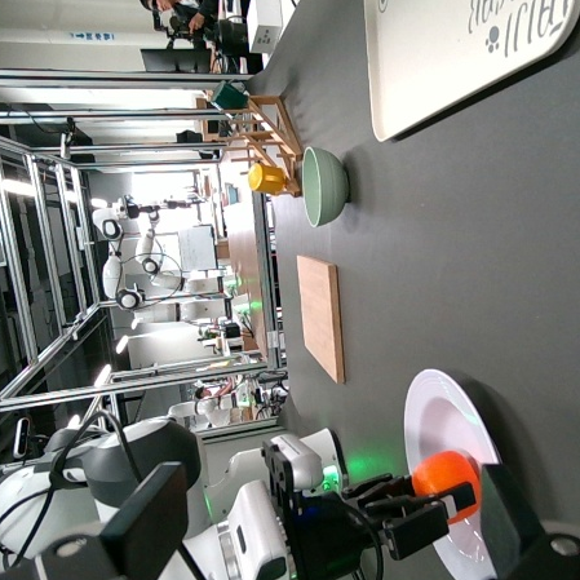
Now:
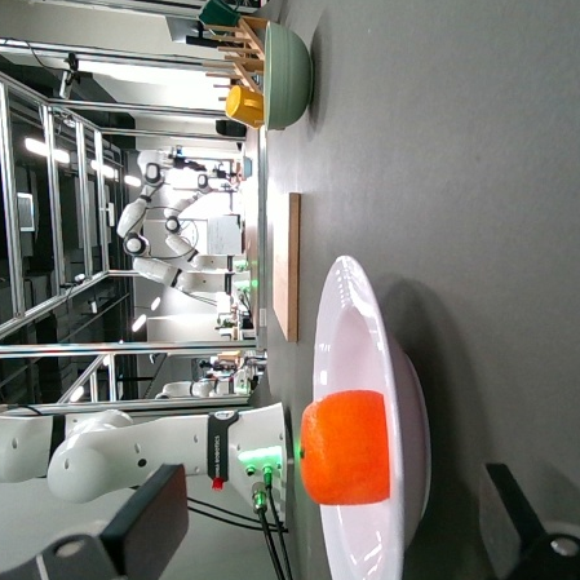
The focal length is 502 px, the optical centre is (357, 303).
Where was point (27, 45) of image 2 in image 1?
[27, 115]
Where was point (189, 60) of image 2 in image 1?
[178, 111]
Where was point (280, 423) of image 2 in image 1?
[331, 446]
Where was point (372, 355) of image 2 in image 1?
[457, 425]
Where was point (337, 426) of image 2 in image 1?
[450, 476]
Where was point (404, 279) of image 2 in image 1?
[474, 380]
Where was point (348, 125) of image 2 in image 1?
[402, 253]
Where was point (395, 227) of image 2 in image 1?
[463, 346]
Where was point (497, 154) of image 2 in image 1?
[540, 345]
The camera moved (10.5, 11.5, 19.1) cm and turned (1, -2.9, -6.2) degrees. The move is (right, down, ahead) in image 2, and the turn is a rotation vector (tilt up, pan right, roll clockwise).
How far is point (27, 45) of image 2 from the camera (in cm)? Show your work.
Match in image 1: (27, 115)
Lens distortion: small
Without the rotation = (27, 115) rotated by (-1, 2.9, 6.2) degrees = (85, 99)
Parallax in x = 85 - 27 = 58 px
Pixels from centre = 85 - 357 = -272 px
Depth = (focal length × move right - pixels from centre × move ahead) / parallax = (502 × 10.5 - (-272) × 19.1) / 58 = (5271 - (-5195.2)) / 58 = 10466.2 / 58 = 180.5 cm
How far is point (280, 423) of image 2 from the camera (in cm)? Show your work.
Match in image 1: (331, 446)
Lens distortion: small
Without the rotation = (331, 446) rotated by (-1, 2.9, 6.2) degrees = (341, 453)
Parallax in x = 341 - 280 = 61 px
Pixels from centre = 341 - 357 = -16 px
Depth = (focal length × move right - pixels from centre × move ahead) / parallax = (502 × 10.5 - (-16) × 19.1) / 61 = (5271 - (-305.6)) / 61 = 5576.6 / 61 = 91.4 cm
